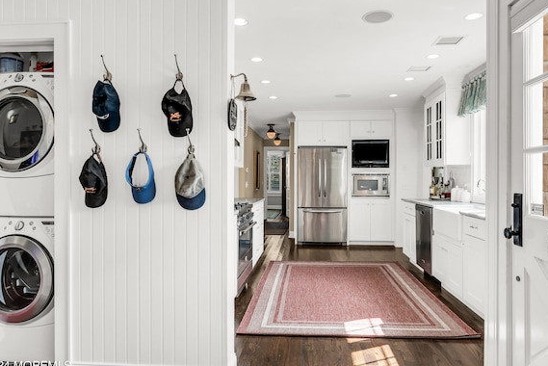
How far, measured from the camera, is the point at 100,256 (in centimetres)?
206

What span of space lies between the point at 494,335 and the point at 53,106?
283cm

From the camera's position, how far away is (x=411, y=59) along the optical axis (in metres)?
3.70

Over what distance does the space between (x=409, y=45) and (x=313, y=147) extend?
319 centimetres

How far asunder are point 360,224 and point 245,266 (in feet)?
10.7

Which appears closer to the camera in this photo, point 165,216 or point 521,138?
point 521,138

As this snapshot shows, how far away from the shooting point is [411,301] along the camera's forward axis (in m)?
3.37

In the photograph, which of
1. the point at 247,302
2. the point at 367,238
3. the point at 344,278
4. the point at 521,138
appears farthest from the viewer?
the point at 367,238

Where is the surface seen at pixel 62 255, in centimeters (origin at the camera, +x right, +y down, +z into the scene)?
(-123, 42, 208)

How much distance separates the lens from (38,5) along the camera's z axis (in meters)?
2.06

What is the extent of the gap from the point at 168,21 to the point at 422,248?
3841mm

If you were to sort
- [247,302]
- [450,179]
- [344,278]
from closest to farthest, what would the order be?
[247,302] → [344,278] → [450,179]

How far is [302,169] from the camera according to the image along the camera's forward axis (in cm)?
644

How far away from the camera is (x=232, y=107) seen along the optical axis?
199 centimetres

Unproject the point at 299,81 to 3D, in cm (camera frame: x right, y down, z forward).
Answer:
(33, -132, 455)

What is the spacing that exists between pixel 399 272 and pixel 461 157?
165 cm

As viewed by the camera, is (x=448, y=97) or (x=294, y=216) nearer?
(x=448, y=97)

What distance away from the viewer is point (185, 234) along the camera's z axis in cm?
200

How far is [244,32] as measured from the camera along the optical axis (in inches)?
121

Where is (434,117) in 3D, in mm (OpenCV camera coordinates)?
(2242, -919, 4833)

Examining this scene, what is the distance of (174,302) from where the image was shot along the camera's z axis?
79.4 inches

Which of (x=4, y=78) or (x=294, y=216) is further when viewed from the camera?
(x=294, y=216)

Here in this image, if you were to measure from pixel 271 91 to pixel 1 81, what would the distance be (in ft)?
11.0
